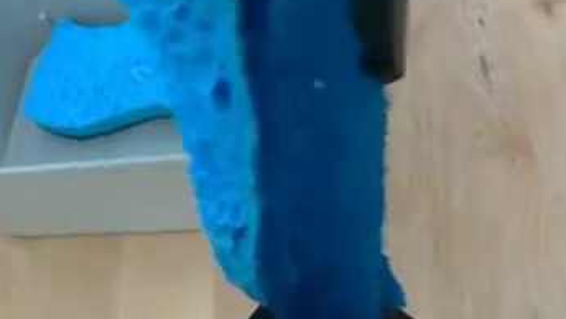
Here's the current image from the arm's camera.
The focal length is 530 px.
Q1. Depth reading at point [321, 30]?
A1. About 0.064 m.

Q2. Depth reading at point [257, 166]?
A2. Roughly 0.068 m from the viewpoint.

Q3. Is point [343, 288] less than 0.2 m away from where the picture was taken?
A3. yes

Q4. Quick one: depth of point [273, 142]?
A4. Approximately 0.067 m.

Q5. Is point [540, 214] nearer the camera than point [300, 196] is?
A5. no

